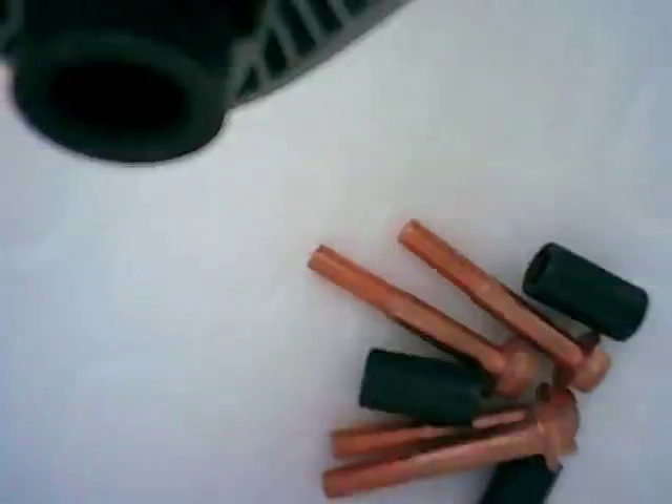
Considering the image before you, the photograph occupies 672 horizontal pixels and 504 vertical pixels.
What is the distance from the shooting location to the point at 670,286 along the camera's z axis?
10.15 inches

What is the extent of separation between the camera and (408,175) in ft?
0.860

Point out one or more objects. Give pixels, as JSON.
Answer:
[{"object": "sleeve", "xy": [113, 97]}]

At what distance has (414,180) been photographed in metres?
0.262
